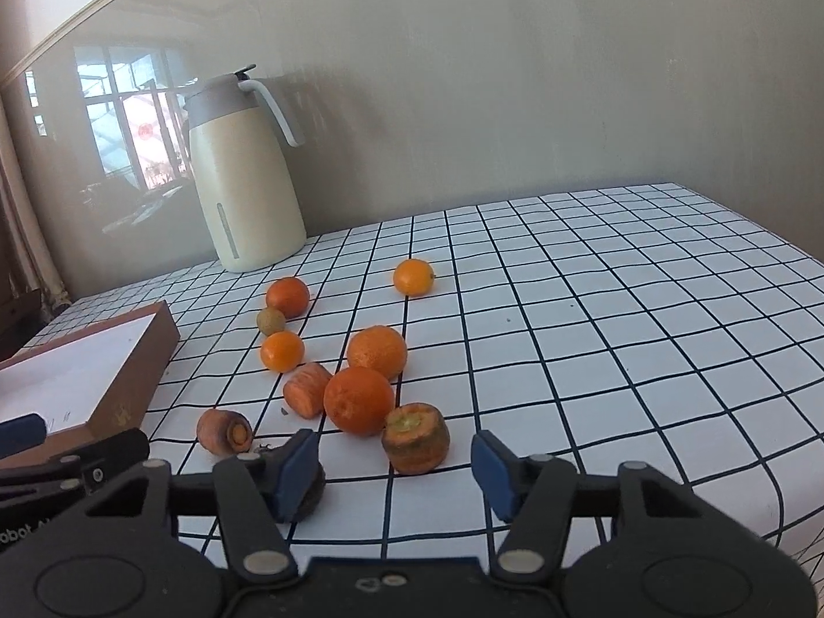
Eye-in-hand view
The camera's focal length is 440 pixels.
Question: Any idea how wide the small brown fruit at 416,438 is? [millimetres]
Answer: 33 mm.

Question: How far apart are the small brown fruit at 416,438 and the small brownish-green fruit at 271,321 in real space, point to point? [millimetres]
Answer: 213 mm.

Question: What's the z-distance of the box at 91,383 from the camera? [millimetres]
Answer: 376 mm.

